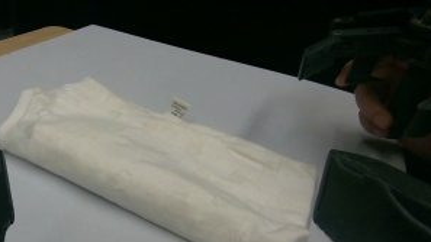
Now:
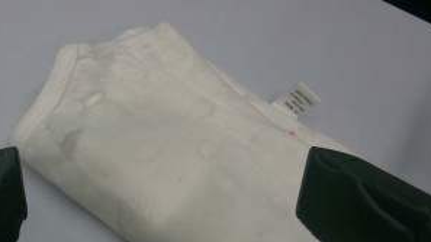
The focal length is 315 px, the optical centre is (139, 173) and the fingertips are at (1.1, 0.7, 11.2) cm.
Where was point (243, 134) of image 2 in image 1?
[138, 123]
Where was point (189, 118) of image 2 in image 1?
[105, 119]
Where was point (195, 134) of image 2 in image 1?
[108, 124]
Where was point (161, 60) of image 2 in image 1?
[87, 95]
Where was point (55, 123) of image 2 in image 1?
[21, 123]
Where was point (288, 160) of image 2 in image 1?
[166, 132]
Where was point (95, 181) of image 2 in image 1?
[45, 144]
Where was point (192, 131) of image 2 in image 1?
[106, 123]
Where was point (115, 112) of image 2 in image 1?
[57, 116]
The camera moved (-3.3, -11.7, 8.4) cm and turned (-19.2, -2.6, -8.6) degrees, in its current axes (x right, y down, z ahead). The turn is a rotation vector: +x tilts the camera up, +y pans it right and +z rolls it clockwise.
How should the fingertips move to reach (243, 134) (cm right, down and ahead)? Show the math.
Same point in image 1: (138, 123)
Lens distortion: small
Corrected for the turn = (138, 123) rotated by (19.2, 2.6, 8.6) degrees = (170, 6)
Disparity in y = 6 - 134 = -128 px
Pixels from centre = 6 - 173 = -167 px
Depth = (focal length · move down - pixels from centre · move ahead) / disparity = (315 · (-11.7) - (-167) · 8.4) / (-128) = (-3685.5 - (-1402.8)) / (-128) = -2282.7 / (-128) = 17.8 cm
Right of the camera = (x - centre x) · depth / focal length = (243 - 139) · 17.8 / 315 = 5.9 cm
Down from the camera = (y - centre y) · depth / focal length = (134 - 173) · 17.8 / 315 = -2.2 cm
From the fingertips = (right, down, depth) - fingertips = (5.9, -2.2, 17.8) - (1.1, 0.7, 11.2) = (4.8, -2.9, 6.6) cm
Between the fingers? no
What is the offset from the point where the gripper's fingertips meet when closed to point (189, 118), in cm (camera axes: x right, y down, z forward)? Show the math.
Same point in image 1: (105, 119)
Lens distortion: small
Corrected for the turn = (105, 119) rotated by (19.2, 2.6, 8.6) degrees = (134, -4)
Disparity in y = -4 - 118 = -122 px
Pixels from centre = -4 - 173 = -177 px
Depth = (focal length · move down - pixels from centre · move ahead) / disparity = (315 · (-11.7) - (-177) · 8.4) / (-122) = (-3685.5 - (-1486.8)) / (-122) = -2198.7 / (-122) = 18.0 cm
Right of the camera = (x - centre x) · depth / focal length = (189 - 139) · 18.0 / 315 = 2.9 cm
Down from the camera = (y - centre y) · depth / focal length = (118 - 173) · 18.0 / 315 = -3.1 cm
From the fingertips = (right, down, depth) - fingertips = (2.9, -3.1, 18.0) - (1.1, 0.7, 11.2) = (1.8, -3.8, 6.8) cm
Between the fingers? no
